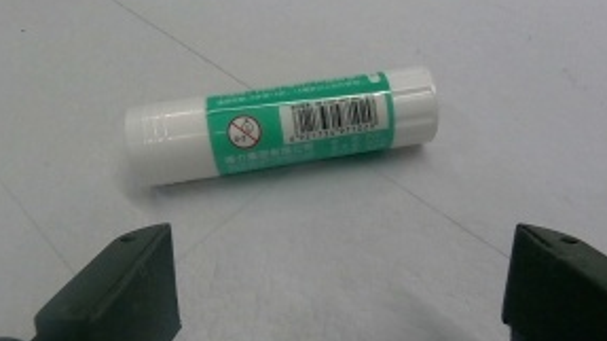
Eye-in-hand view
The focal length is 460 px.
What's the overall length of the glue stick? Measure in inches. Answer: 3.8
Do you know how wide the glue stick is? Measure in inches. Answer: 0.9
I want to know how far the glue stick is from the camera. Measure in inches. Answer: 5.5
